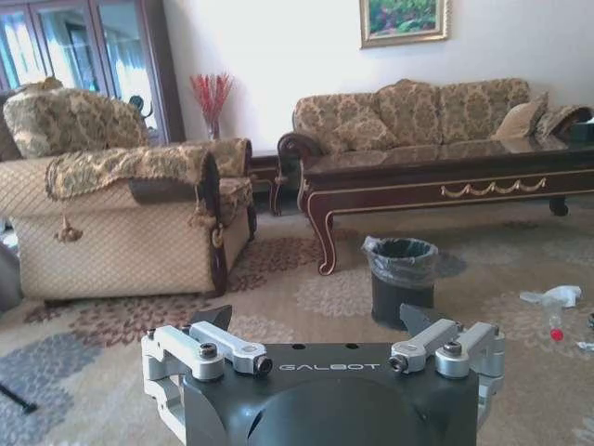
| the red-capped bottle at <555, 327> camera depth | 1.16 m |
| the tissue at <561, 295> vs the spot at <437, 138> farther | The spot at <437, 138> |
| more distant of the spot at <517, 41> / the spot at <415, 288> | The spot at <517, 41> |
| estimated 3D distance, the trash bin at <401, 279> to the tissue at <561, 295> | 0.62 m |
